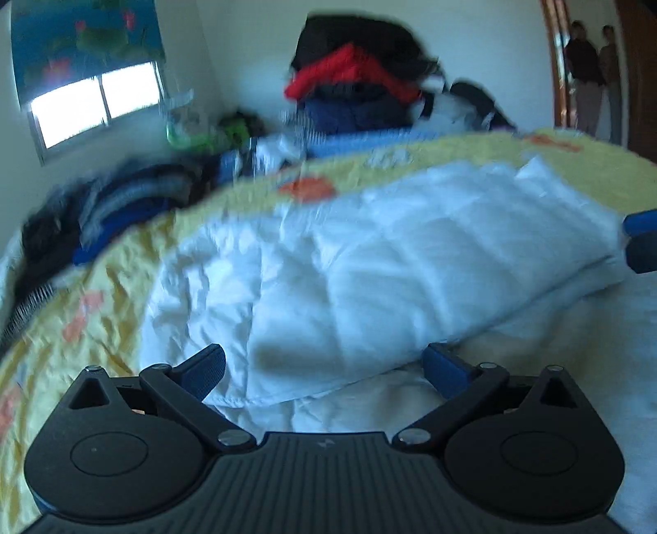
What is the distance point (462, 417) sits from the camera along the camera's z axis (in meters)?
0.066

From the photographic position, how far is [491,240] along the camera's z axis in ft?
0.560

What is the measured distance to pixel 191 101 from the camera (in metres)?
1.717

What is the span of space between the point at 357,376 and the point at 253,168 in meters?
0.644

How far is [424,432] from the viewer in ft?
0.199

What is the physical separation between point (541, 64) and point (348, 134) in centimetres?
145.8

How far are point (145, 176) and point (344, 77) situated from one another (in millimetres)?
1141

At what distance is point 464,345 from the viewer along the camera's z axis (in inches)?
5.56

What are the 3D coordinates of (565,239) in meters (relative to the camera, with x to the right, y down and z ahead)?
(0.158, -0.022, 0.157)

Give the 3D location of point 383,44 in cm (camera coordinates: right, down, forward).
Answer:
(29.6, -116.4, 123.9)

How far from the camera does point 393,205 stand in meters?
0.248

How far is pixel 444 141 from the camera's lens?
581 millimetres

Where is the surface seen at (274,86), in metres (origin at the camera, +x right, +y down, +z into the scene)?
(-0.403, -1.453, 2.066)

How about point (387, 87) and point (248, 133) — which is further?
point (248, 133)

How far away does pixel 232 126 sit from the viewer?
6.656ft

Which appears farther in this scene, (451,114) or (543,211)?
(451,114)

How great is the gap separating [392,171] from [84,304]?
0.509 m

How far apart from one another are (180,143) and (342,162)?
5.253 feet

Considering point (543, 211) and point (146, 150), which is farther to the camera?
point (146, 150)

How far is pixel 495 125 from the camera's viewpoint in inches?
56.55

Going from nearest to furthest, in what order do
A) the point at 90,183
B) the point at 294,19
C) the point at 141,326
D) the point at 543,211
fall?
the point at 543,211, the point at 141,326, the point at 90,183, the point at 294,19

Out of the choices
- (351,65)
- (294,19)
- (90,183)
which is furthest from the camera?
(294,19)

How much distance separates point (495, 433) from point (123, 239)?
51.1cm
